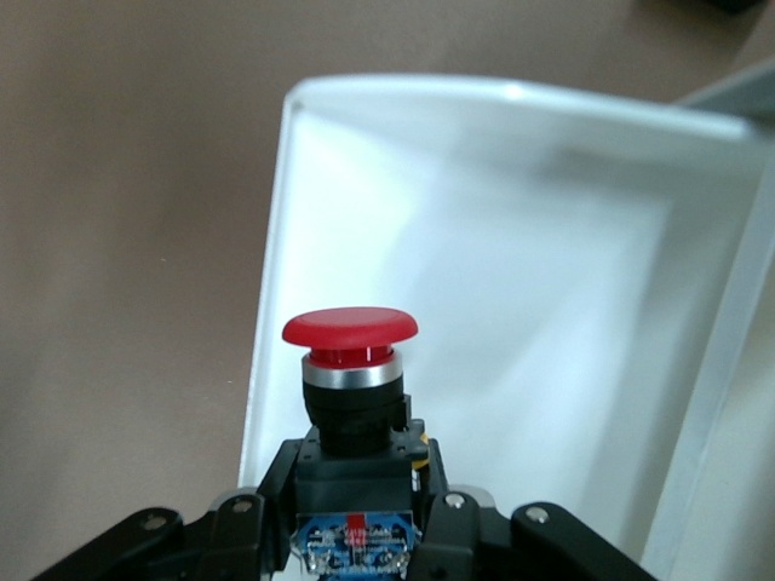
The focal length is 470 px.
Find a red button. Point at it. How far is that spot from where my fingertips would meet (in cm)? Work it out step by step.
Where the fingertips would meet: pixel (359, 462), depth ~ 16.4 cm
Red button: pixel (349, 331), depth ~ 13.1 cm
Ahead = object depth - fingertip depth = 13.1 - 16.4 = -3.3 cm
Right of the fingertips ~ -0.1 cm
Down from the fingertips ~ -4.9 cm
Distance = sqrt(ahead**2 + right**2 + down**2) = sqrt((-3.3)**2 + (-0.1)**2 + (-4.9)**2) = 5.9 cm
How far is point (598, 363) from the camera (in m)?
0.246
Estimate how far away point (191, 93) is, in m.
0.337
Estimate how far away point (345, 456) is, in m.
0.132
